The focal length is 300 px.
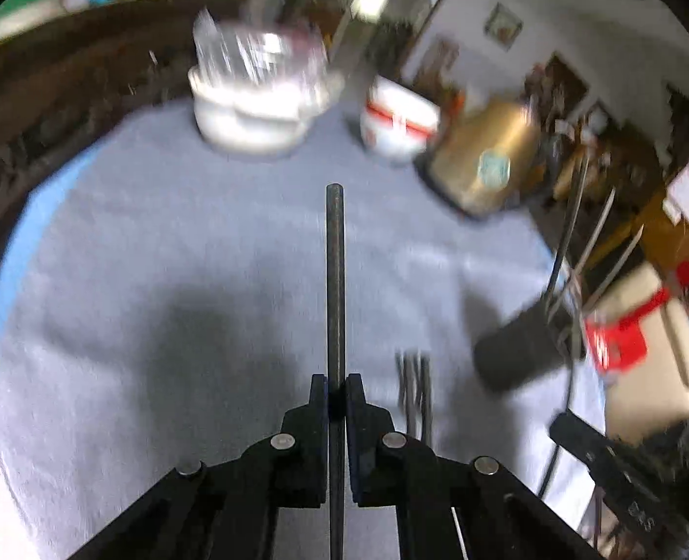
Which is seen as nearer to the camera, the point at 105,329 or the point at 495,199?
the point at 105,329

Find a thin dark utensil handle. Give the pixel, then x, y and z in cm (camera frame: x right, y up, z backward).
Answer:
(334, 273), at (-0.4, 0.3, -13.2)

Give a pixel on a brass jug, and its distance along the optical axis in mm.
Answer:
[484, 155], 395 mm

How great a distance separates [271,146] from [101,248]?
0.761ft

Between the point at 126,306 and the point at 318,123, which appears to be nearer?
the point at 126,306

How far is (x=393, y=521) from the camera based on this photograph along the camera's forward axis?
0.556 feet

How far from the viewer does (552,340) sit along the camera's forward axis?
225 mm

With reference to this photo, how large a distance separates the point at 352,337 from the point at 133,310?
0.18 meters

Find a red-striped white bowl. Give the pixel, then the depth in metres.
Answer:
(398, 116), 0.399 metres

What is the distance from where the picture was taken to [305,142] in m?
0.41

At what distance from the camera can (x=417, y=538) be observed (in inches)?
1.72

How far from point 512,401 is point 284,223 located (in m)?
0.32

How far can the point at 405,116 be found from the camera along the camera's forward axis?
396 millimetres

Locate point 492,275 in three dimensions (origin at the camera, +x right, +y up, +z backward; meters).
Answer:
(0.215, 0.010, -0.400)

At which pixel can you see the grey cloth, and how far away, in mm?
(160,243), 228 mm

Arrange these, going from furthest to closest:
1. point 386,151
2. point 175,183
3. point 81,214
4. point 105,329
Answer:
point 386,151 > point 175,183 > point 81,214 > point 105,329

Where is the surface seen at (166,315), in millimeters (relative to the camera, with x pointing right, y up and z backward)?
(-134, -24, -196)

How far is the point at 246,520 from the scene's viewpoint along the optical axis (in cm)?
4.8

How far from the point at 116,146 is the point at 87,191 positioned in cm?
9.1

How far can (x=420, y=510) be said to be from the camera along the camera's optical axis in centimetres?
5.2

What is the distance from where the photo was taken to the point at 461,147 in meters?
0.42
